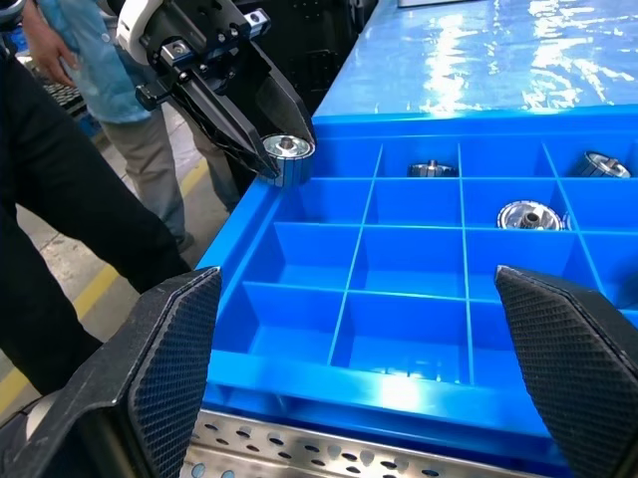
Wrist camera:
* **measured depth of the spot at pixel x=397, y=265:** 23.2 centimetres
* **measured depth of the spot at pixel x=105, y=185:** 72.2 centimetres
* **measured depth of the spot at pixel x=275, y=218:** 24.8 centimetres
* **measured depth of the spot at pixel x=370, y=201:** 24.6 centimetres
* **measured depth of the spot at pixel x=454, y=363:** 19.1 centimetres
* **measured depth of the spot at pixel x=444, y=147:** 27.7 centimetres
